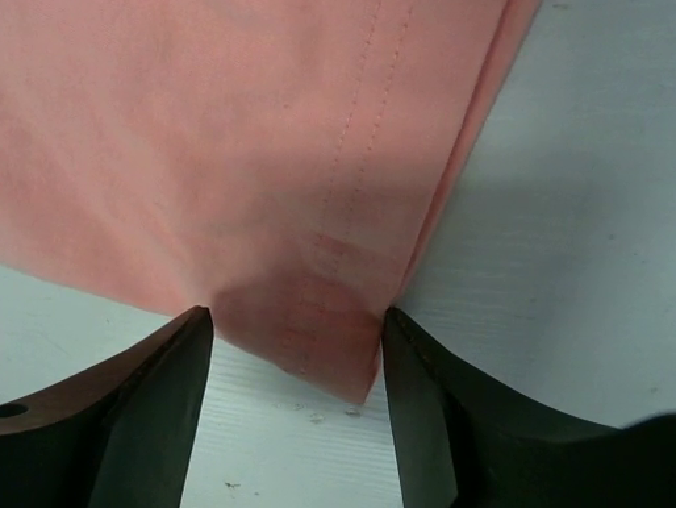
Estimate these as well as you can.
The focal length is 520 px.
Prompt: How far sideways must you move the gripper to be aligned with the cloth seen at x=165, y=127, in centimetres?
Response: 3.3cm left

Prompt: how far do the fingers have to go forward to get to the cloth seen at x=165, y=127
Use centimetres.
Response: 2.8cm

